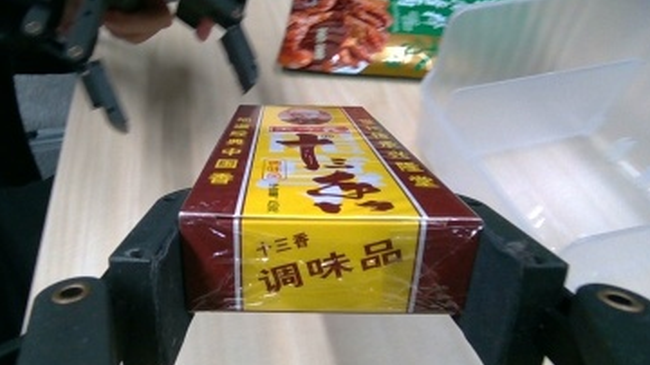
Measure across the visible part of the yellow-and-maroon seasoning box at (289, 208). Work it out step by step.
Physical size ≈ 5.9 cm
Opposite edges: (183, 207), (472, 211)
Size in the image = sqrt((472 - 183)^2 + (211 - 207)^2) = 289 px
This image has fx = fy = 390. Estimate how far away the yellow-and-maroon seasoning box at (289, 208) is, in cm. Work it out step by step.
Distance = focal length * physical size / size in the image = 390 * 5.9 / 289 = 8.0 cm
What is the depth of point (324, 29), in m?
0.370
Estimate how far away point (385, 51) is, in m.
0.348
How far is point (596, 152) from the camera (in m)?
0.275
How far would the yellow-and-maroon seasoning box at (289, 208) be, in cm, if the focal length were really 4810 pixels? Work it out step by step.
Distance = focal length * physical size / size in the image = 4810 * 5.9 / 289 = 98.2 cm
